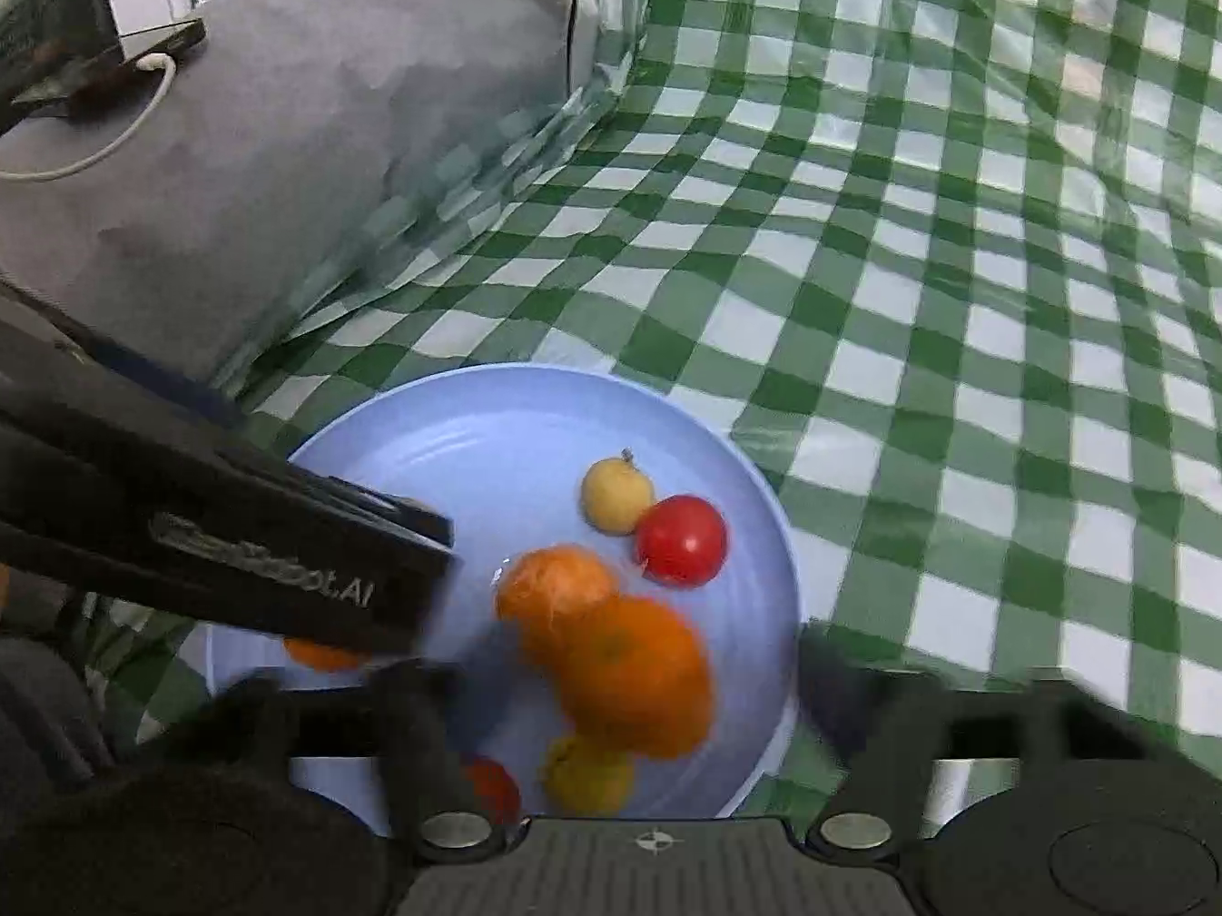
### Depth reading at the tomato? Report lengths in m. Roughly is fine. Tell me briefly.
0.22 m or so.

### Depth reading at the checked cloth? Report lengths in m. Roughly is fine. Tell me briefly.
0.32 m or so.

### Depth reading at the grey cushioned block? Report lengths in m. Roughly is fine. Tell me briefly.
0.26 m or so.

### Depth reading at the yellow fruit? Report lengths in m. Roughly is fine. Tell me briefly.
0.23 m or so.

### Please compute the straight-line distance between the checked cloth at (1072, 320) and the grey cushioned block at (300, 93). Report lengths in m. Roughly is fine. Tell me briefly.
Close to 0.42 m.

